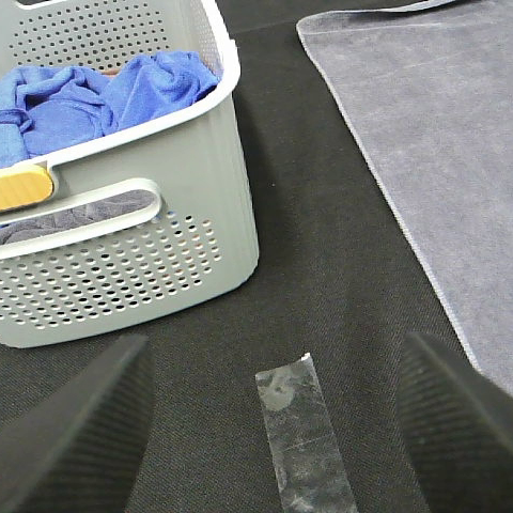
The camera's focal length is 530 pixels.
To aim at the bright blue cloth located at (x=74, y=96), where should the TCP go, across and up or down? No need to be exact. Write numbers in words.
Left by eighteen centimetres, then up by two centimetres.
Determine the axial distance between the fingertips and the bright blue cloth located at (x=74, y=96). No need to be exact. Write numbers in words.
Forty-one centimetres.
